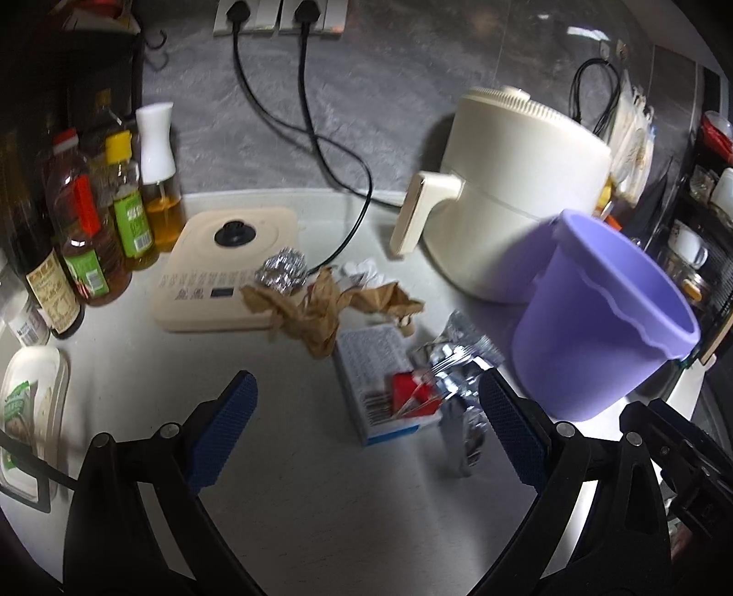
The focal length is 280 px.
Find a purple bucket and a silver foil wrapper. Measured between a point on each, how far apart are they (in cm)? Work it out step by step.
Purple bucket: pixel (607, 317), depth ~ 15.0 cm
Silver foil wrapper: pixel (283, 272), depth ~ 24.3 cm
Difference in the image plane ~ 25.3 cm
Depth difference = 24.3 - 15.0 = 9.3 cm
Straight-line distance = sqrt(difference in the image plane**2 + depth difference**2) = sqrt(25.3**2 + 9.3**2) = 27.0 cm
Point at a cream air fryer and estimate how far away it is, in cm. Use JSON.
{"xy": [517, 162], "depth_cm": 23.6}
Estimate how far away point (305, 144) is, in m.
0.366
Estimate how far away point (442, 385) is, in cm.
20.5
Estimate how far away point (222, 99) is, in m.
0.283
